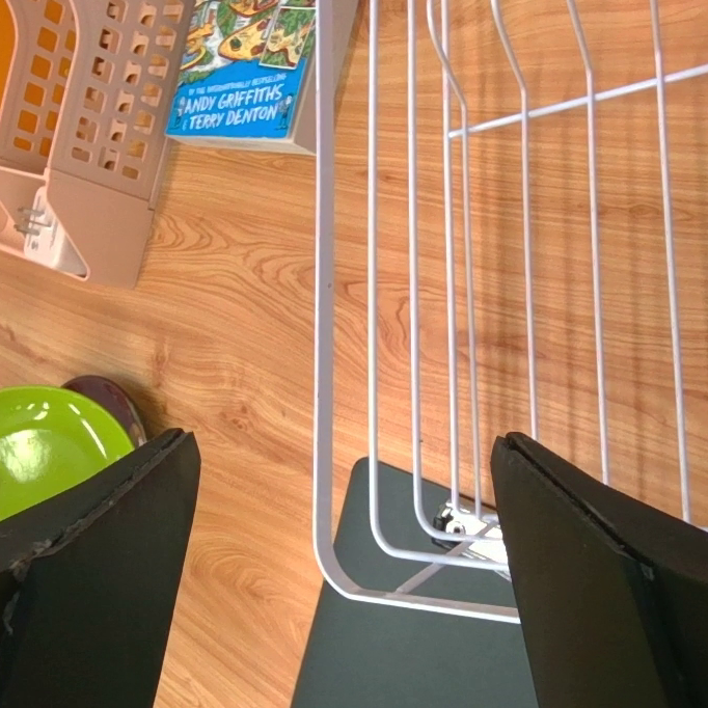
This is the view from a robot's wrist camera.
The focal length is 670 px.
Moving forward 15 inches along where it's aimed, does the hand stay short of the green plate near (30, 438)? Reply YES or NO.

NO

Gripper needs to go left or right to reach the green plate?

Easy: left.

